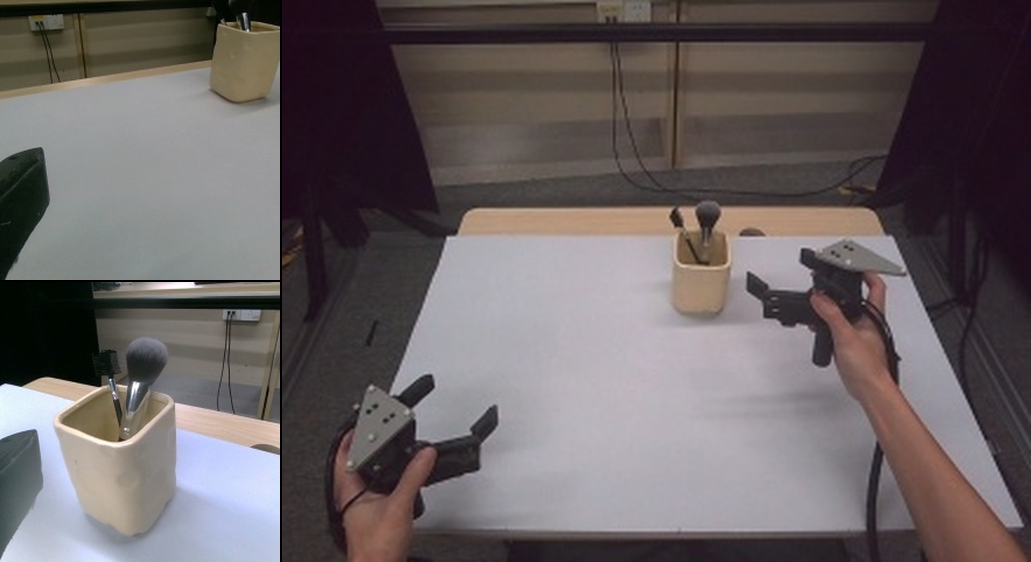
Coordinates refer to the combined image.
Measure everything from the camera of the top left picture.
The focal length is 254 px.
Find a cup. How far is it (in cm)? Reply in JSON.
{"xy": [246, 62], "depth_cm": 36.3}
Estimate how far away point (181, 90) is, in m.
0.448
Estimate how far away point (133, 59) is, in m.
1.667
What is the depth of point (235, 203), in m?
0.233
